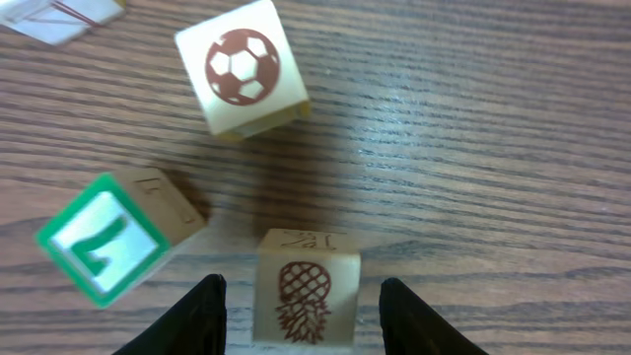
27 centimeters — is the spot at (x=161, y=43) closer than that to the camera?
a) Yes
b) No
a) Yes
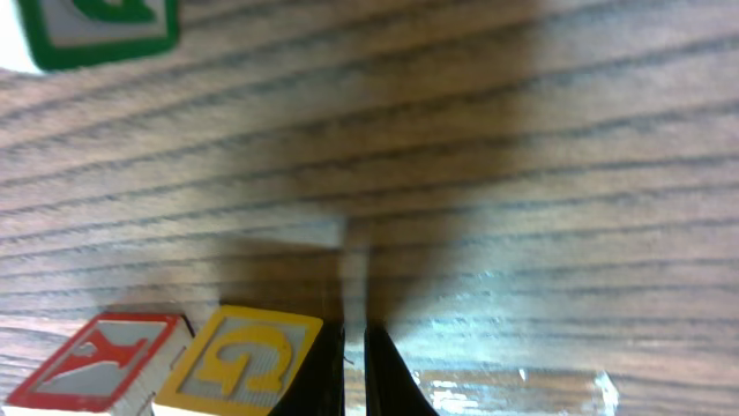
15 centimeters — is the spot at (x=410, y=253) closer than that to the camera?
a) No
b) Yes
b) Yes
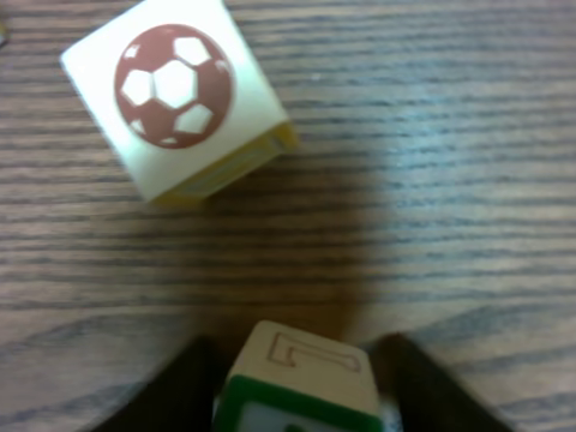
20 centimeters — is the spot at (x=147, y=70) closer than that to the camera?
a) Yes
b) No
a) Yes
